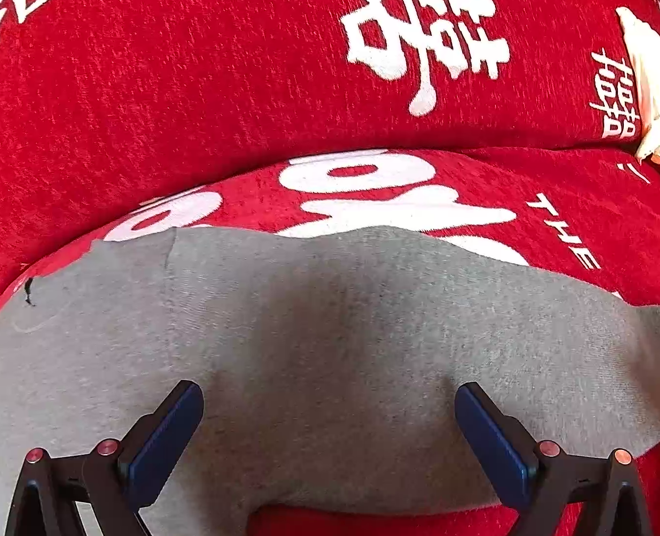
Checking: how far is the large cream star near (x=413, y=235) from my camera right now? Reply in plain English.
There isn't a large cream star in this view.
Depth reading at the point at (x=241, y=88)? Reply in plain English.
0.206 m or so.
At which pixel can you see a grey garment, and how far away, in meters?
(x=325, y=334), 0.134 m
